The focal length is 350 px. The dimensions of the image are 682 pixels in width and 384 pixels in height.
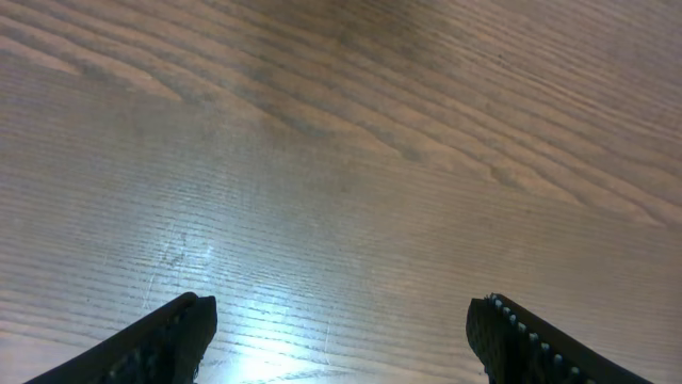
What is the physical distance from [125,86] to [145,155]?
0.146 ft

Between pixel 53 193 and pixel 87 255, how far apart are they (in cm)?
4.5

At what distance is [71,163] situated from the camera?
0.721ft

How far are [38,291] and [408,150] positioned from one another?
0.27 m

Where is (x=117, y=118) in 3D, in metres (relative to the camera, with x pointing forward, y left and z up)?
(0.222, 0.146, 0.047)

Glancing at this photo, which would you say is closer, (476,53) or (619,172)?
(476,53)

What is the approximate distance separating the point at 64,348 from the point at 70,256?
0.07 metres

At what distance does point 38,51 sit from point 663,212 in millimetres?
522

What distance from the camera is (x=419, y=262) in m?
0.28

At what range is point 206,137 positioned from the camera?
0.23 m

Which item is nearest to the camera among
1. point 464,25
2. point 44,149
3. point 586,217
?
point 44,149

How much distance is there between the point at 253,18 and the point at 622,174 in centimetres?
34.4

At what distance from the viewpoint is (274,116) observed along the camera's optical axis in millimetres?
242

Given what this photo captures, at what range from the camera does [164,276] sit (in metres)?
0.24

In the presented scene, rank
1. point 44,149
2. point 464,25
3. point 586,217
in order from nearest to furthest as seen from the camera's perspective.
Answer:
point 44,149, point 464,25, point 586,217

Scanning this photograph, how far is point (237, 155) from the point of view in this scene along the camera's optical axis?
241mm

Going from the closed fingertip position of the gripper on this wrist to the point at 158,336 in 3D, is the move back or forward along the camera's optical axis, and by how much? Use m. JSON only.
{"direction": "back", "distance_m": 0.021}

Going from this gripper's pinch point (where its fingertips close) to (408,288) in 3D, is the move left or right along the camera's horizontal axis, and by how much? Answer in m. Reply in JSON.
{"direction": "right", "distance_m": 0.054}

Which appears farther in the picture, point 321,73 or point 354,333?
point 354,333

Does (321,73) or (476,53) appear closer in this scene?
(321,73)

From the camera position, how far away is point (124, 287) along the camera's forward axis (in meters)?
0.24

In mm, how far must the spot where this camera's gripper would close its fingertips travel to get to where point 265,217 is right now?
166

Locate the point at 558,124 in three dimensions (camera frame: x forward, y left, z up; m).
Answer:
(0.293, -0.184, 0.058)

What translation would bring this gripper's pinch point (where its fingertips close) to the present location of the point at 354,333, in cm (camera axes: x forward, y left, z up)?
(18.5, -1.0, -8.0)

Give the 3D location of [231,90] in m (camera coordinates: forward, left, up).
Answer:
(0.234, 0.076, 0.069)

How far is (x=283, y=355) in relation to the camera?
0.27 m

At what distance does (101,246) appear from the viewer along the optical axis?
23.1cm
